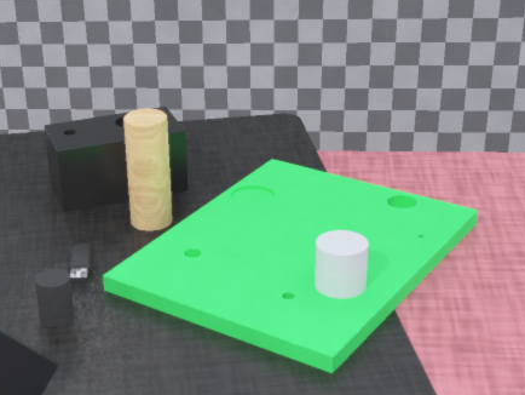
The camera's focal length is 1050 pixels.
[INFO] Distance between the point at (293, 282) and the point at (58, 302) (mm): 155
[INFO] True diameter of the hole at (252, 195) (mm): 34
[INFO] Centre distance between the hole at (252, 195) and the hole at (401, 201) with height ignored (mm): 112
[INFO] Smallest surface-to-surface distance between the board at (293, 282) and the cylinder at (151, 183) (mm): 16
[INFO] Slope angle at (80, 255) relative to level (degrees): 1
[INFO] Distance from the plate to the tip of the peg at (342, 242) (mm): 32
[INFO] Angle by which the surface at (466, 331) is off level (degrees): 0
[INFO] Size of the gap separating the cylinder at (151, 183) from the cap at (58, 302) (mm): 115
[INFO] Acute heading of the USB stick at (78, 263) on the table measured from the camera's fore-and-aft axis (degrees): 5
